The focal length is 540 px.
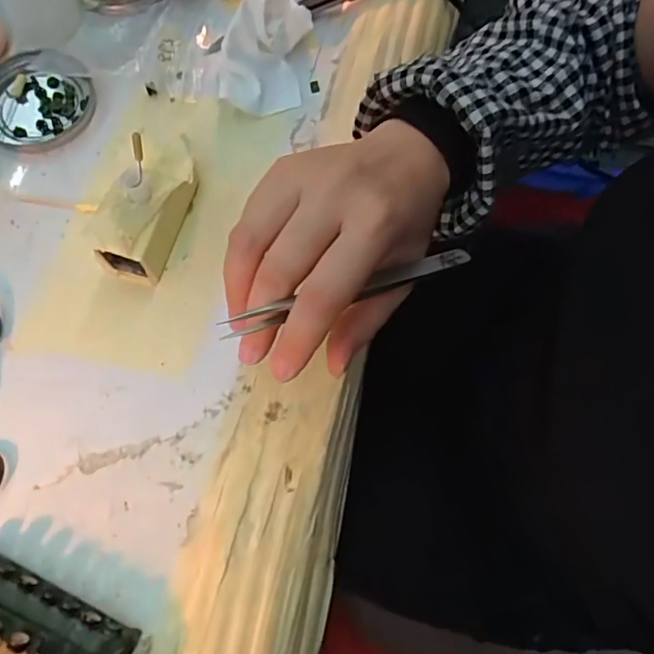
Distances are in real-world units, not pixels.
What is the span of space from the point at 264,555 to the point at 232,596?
24 millimetres

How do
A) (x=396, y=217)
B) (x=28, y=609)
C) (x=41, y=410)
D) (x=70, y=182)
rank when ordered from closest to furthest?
(x=396, y=217) → (x=28, y=609) → (x=41, y=410) → (x=70, y=182)

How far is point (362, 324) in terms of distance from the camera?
0.247 metres

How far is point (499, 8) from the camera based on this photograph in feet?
2.437

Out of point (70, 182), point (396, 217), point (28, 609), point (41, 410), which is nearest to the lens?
point (396, 217)

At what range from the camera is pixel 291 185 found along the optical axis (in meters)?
0.236

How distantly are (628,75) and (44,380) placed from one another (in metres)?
0.393

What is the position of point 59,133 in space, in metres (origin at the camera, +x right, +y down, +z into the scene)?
(-0.181, -0.130, 0.362)

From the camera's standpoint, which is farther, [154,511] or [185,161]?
[185,161]

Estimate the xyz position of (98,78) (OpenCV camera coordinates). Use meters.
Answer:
(-0.151, -0.164, 0.357)

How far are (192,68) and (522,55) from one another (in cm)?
21.8

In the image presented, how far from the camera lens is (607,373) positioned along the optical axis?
46.0 cm

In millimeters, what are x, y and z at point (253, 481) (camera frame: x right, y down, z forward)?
(-39, 83, 286)

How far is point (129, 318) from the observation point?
12.60 inches

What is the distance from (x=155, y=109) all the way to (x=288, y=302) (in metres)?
0.218

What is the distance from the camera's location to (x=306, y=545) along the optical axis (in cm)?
27.7

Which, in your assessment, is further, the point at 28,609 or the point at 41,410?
the point at 41,410

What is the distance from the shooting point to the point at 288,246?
0.736 feet

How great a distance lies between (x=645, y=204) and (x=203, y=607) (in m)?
0.432

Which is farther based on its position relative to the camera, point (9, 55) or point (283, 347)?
point (9, 55)

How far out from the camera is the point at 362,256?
22.0cm

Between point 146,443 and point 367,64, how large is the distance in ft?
0.955

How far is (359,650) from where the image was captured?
0.849m
